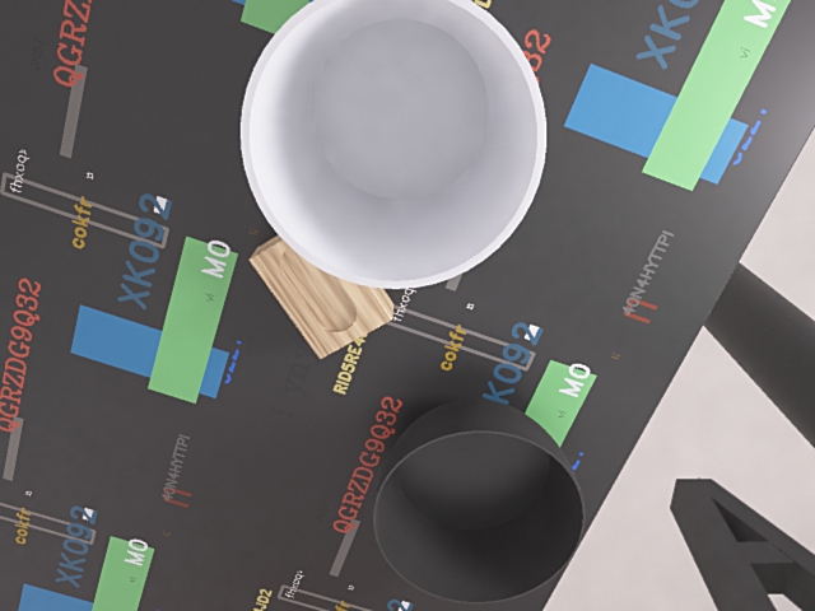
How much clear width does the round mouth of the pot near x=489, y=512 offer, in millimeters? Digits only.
153

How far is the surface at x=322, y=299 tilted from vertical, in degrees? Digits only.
90

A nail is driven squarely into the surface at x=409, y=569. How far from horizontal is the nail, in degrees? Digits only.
2

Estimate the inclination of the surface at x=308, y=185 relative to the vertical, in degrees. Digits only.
6

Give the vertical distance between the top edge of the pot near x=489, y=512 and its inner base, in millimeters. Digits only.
69

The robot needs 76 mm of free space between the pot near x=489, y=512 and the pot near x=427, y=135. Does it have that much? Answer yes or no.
Yes.

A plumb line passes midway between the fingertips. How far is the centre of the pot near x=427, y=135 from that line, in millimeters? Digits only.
2

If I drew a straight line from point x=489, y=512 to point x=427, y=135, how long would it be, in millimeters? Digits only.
321

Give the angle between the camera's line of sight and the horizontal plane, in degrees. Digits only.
68

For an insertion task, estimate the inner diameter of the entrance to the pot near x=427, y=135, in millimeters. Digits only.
146

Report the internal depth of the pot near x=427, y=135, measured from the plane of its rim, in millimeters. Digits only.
133

